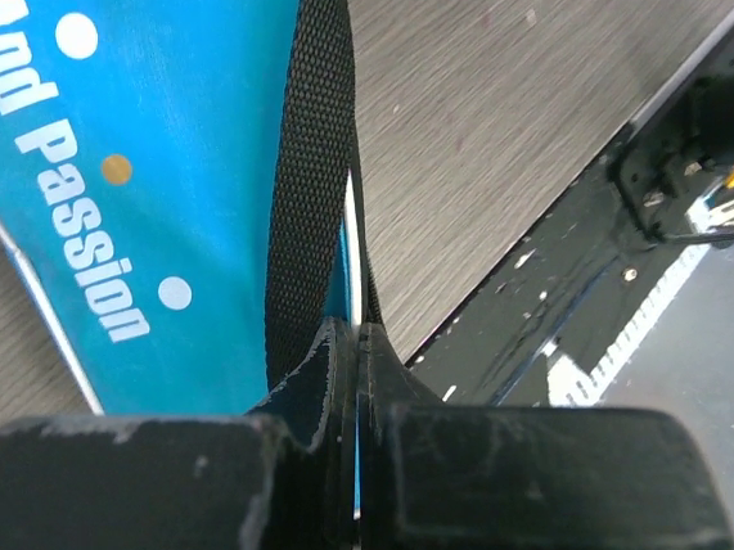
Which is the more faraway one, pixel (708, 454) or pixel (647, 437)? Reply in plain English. In this photo, of pixel (708, 454) and pixel (647, 437), the more distant one is pixel (708, 454).
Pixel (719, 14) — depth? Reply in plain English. Measured from the camera, pixel (719, 14) is 37.6 centimeters away.
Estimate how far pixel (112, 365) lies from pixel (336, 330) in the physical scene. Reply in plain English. Pixel (336, 330) and pixel (112, 365) sit about 11.5 centimeters from each other.
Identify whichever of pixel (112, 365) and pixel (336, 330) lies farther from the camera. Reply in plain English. Out of pixel (112, 365) and pixel (336, 330), the one further from the camera is pixel (112, 365).
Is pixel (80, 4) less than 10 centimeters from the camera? No
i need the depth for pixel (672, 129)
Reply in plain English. Relative to the camera, pixel (672, 129) sits at a depth of 34.5 centimeters.
